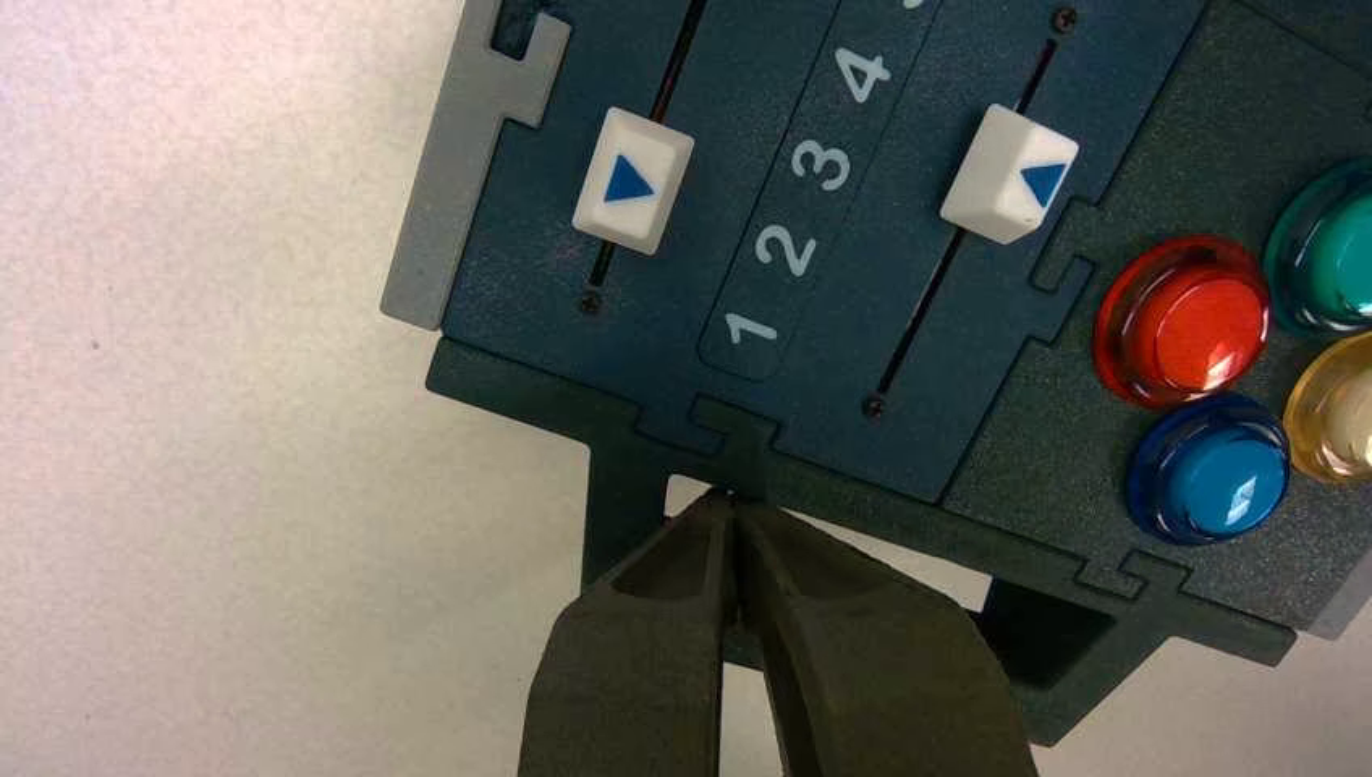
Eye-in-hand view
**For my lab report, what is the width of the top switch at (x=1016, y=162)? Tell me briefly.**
The width across the top switch at (x=1016, y=162) works out to 15 mm.

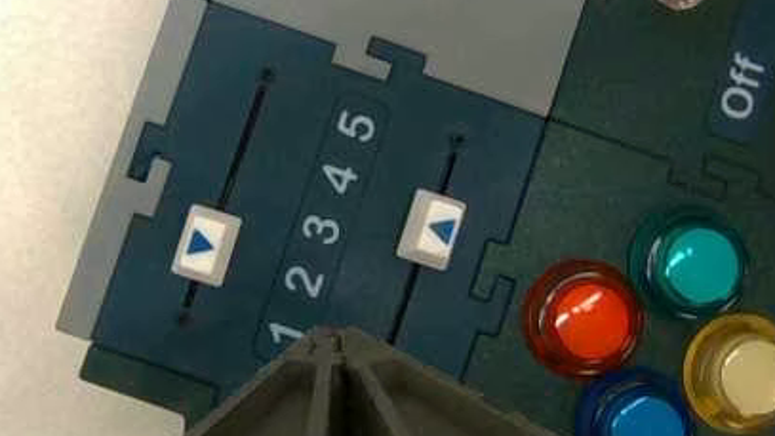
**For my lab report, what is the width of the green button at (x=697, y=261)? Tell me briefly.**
The width across the green button at (x=697, y=261) works out to 23 mm.

